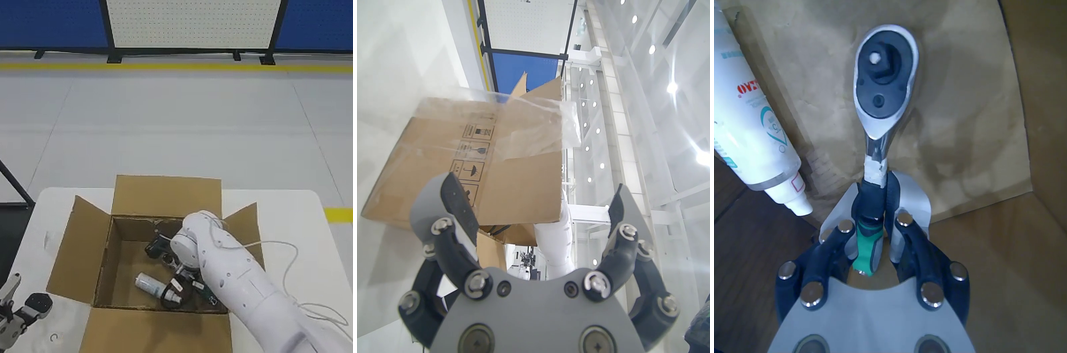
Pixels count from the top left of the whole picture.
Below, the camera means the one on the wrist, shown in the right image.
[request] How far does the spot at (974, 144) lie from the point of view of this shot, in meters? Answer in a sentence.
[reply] The camera is separated from the spot at (974, 144) by 0.123 meters.
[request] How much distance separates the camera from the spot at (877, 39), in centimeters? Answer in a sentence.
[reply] The camera sees the spot at (877, 39) at a depth of 7.4 centimeters.
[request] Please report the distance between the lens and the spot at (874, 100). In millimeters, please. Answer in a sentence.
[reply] The spot at (874, 100) lies at roughly 84 millimeters from the camera.
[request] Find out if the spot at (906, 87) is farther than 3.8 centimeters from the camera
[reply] Yep
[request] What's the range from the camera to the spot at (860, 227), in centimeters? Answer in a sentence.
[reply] The depth of the spot at (860, 227) is 11.3 centimeters.
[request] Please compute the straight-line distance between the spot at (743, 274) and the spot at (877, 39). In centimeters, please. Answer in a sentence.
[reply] The 3D distance between the spot at (743, 274) and the spot at (877, 39) comes to 18.7 centimeters.
